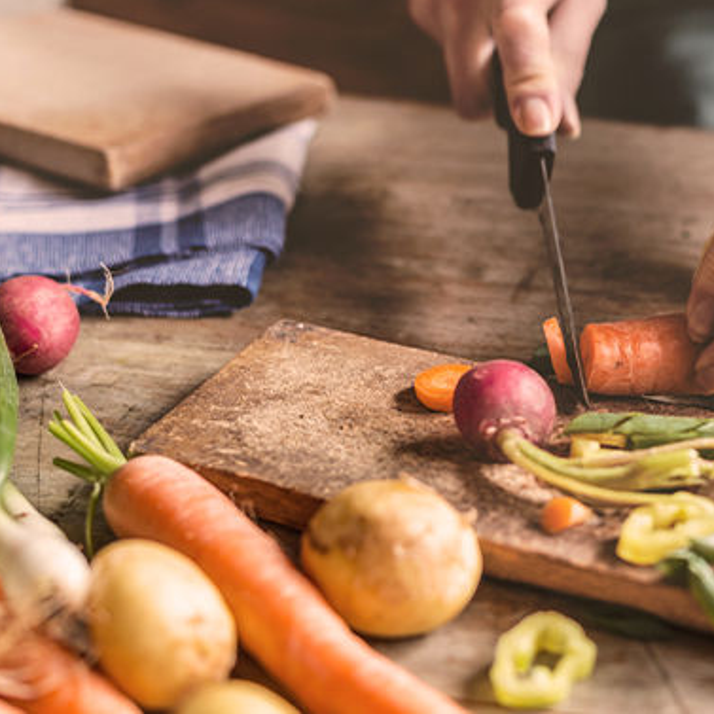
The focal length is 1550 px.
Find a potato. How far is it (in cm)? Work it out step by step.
Pixel: (392, 557)
Opposite edges: (307, 529), (478, 584)
Size in the image = √((478 − 307)² + (584 − 529)²) = 180 px
Real size ≈ 5.1 cm
Depth = focal length × real size ÷ size in the image = 1550 × 5.1 ÷ 180 = 43.9 cm
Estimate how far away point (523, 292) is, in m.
0.63
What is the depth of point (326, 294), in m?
0.63
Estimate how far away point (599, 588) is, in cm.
46.0
